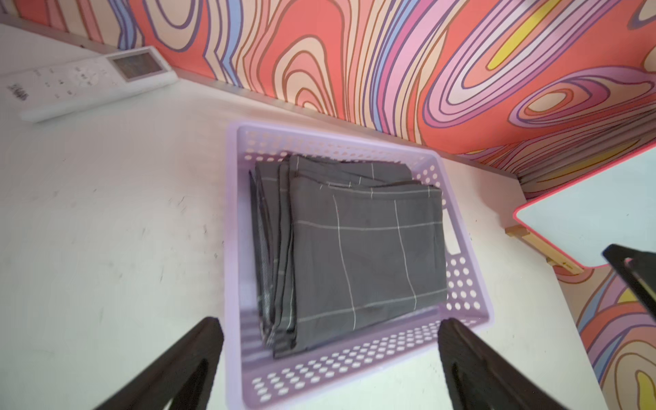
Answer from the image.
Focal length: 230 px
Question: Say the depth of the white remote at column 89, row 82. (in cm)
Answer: around 26.2 cm

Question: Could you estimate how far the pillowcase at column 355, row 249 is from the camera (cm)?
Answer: around 29.3 cm

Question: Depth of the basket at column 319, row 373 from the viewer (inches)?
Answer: around 8.7 in

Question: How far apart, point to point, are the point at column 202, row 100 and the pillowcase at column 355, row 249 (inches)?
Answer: around 11.5 in

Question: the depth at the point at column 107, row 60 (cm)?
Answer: around 27.8 cm

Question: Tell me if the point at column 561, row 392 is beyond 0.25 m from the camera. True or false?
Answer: true

